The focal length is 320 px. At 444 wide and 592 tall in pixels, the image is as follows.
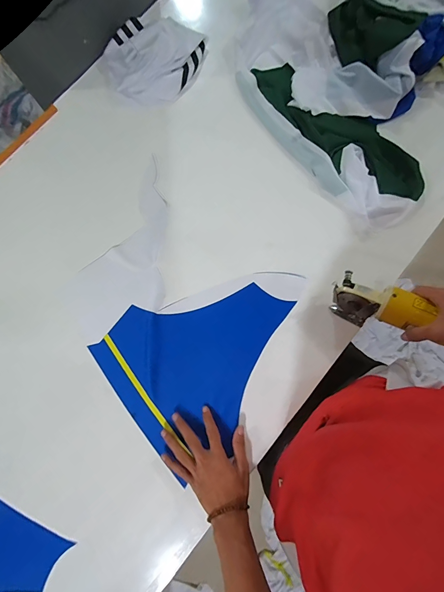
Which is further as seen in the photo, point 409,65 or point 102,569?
point 409,65

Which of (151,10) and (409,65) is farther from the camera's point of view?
(151,10)

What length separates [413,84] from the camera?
0.643 m

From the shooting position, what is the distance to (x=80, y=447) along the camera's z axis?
2.245 ft

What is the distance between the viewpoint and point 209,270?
2.061 feet

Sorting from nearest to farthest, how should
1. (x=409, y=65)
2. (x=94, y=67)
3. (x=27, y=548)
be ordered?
1. (x=27, y=548)
2. (x=409, y=65)
3. (x=94, y=67)

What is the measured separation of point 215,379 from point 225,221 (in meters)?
0.314

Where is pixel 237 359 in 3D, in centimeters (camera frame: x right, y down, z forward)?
(2.9, 11.8, 60.4)

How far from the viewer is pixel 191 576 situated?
4.032 ft

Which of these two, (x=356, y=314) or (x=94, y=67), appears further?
(x=94, y=67)

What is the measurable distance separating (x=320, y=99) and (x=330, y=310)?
1.444ft

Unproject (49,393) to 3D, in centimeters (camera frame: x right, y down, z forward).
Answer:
(-37.6, 21.2, 70.3)

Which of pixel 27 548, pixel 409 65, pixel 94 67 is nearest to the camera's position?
pixel 27 548

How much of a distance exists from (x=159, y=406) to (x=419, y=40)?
2.739 ft

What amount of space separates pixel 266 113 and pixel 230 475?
2.253ft

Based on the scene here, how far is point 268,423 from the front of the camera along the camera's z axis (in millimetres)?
567

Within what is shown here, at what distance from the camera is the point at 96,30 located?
65.2 centimetres

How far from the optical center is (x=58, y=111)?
691 mm

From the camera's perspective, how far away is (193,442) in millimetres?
534

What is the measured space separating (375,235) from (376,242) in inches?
0.56

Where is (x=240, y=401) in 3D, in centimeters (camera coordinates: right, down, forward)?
(3.3, 18.9, 58.0)

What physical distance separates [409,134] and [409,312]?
399 mm

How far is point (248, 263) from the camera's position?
0.638 meters
